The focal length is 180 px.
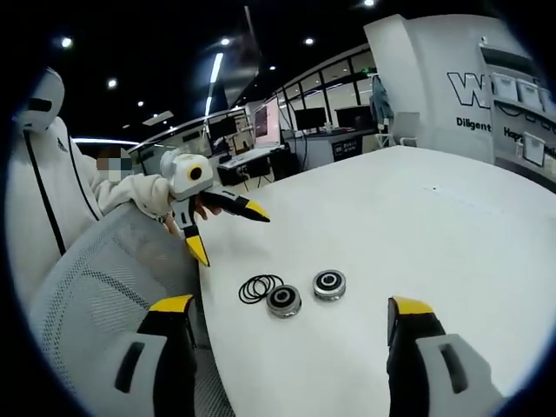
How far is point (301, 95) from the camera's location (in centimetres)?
413.2

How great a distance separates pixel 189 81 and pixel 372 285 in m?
4.466

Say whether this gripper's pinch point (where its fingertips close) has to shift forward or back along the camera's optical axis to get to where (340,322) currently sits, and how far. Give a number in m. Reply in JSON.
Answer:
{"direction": "forward", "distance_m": 0.047}

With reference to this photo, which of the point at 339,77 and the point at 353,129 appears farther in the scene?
the point at 339,77

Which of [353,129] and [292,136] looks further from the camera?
[292,136]

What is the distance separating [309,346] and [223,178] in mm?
3921

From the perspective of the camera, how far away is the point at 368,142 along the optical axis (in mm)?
2162

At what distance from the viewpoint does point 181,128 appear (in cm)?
419.3

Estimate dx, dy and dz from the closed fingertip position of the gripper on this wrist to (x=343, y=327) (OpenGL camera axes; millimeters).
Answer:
(58, -62, -40)

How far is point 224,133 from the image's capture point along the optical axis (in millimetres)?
3456

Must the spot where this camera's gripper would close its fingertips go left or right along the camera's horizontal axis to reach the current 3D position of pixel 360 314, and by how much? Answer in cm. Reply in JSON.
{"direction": "right", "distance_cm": 8.0}

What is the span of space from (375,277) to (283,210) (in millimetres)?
289

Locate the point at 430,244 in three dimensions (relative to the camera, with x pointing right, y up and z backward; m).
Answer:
(0.233, -0.050, -0.229)

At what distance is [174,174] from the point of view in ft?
0.839

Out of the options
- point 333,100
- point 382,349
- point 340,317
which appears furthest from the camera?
point 333,100

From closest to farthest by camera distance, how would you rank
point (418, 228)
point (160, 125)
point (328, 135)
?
point (418, 228) < point (328, 135) < point (160, 125)

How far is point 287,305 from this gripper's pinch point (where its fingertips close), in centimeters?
7.9

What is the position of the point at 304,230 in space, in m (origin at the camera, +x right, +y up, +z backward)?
(0.035, -0.033, -0.359)

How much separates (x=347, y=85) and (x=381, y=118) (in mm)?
1823

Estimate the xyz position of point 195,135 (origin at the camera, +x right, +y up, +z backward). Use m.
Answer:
(-2.529, 2.173, -4.380)

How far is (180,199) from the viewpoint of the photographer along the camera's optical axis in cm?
27.0

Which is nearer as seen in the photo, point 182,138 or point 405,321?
point 405,321

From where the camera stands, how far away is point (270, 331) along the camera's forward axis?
7.13 inches

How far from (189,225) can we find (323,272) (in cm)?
20.2

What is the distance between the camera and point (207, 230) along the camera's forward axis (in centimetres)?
45.5

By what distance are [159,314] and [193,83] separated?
4.554 metres

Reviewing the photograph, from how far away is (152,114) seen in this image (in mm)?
3298
